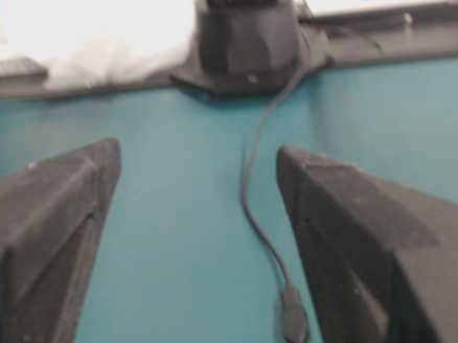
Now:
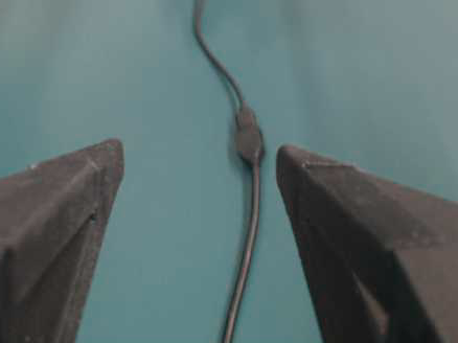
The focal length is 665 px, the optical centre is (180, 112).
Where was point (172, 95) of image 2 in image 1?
[219, 262]
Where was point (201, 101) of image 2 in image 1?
[247, 270]
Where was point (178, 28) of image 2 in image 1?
[226, 194]
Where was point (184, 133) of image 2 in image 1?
[231, 302]
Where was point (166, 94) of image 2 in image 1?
[214, 261]
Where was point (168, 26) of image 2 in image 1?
[217, 191]
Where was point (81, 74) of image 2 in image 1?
[132, 236]
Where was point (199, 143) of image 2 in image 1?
[245, 314]
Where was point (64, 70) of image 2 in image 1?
[116, 231]
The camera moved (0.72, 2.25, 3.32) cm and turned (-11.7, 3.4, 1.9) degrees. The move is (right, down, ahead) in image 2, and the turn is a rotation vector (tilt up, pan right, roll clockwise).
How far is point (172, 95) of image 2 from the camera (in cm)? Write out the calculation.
Match in image 1: (219, 262)
Lens distortion: small
With the camera's turn undone = (219, 262) rotated by (11.7, -3.4, -1.9) degrees = (181, 123)
Disparity in y = 123 − 95 = 28 px
Pixels from centre = 123 − 112 = 11 px
Depth = (focal length × move down − pixels from centre × move ahead) ÷ disparity = (665 × 2.25 − 11 × 3.32) ÷ 28 = (1496.25 − 36.52) ÷ 28 = 1459.73 ÷ 28 = 52.1 cm
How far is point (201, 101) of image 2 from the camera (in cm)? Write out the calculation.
Match in image 1: (247, 270)
Lens distortion: small
With the camera's turn undone = (247, 270) rotated by (11.7, -3.4, -1.9) degrees = (209, 129)
Disparity in y = 129 − 101 = 28 px
Pixels from centre = 129 − 112 = 17 px
Depth = (focal length × move down − pixels from centre × move ahead) ÷ disparity = (665 × 2.25 − 17 × 3.32) ÷ 28 = (1496.25 − 56.44) ÷ 28 = 1439.81 ÷ 28 = 51.4 cm
